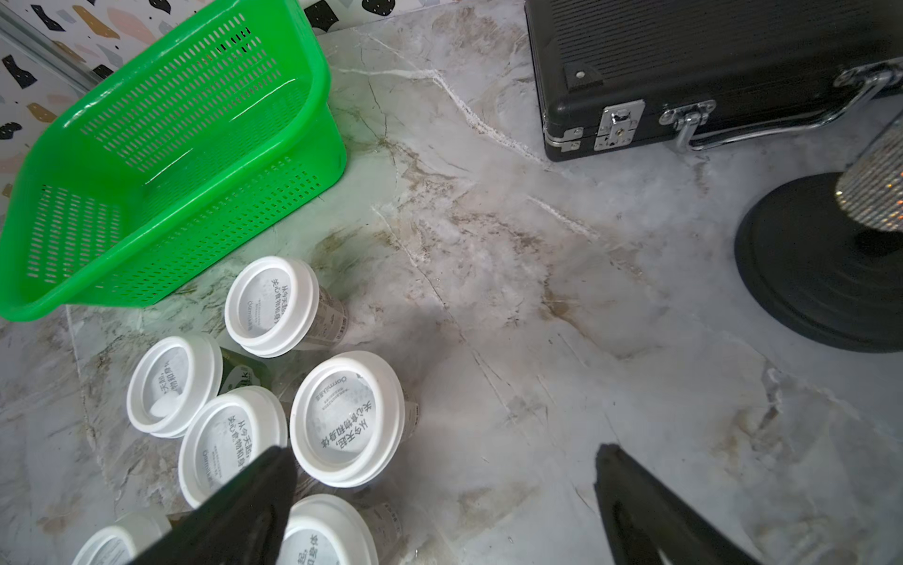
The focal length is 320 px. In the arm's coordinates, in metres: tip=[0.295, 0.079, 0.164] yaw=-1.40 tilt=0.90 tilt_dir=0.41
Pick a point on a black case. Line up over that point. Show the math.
Black case: pixel (703, 73)
Where the gripper would land: (506, 441)
Offset right in the picture ~ 0.152 m
Offset up in the picture ~ 0.212 m
Picture right, in the arm's axes = (cos(yaw), sin(yaw)) = (cos(-1.40), sin(-1.40)) = (0.170, -0.985)
Picture up, in the arm's axes = (-sin(yaw), cos(yaw)) = (0.985, 0.170)
Move = offset right * picture right + offset up * picture up = 0.152 * (0.170, -0.985) + 0.212 * (0.985, 0.170) = (0.235, -0.114) m
Target = tip + move = (0.295, 0.079) + (0.235, -0.114) = (0.530, -0.035) m
Distance to move = sqrt(0.235**2 + (-0.114)**2) = 0.261 m
Lined up already (within 0.02 m)? 0.261 >= 0.02, so no
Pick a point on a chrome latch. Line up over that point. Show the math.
Chrome latch: pixel (619, 122)
Where the gripper would land: (506, 441)
Offset right in the picture ~ 0.102 m
Offset up in the picture ~ 0.202 m
Picture right, in the arm's axes = (cos(yaw), sin(yaw)) = (cos(-1.40), sin(-1.40)) = (0.170, -0.985)
Picture up, in the arm's axes = (-sin(yaw), cos(yaw)) = (0.985, 0.170)
Move = offset right * picture right + offset up * picture up = 0.102 * (0.170, -0.985) + 0.202 * (0.985, 0.170) = (0.216, -0.066) m
Target = tip + move = (0.295, 0.079) + (0.216, -0.066) = (0.511, 0.013) m
Distance to move = sqrt(0.216**2 + (-0.066)**2) = 0.226 m
Lined up already (within 0.02 m)? 0.226 >= 0.02, so no
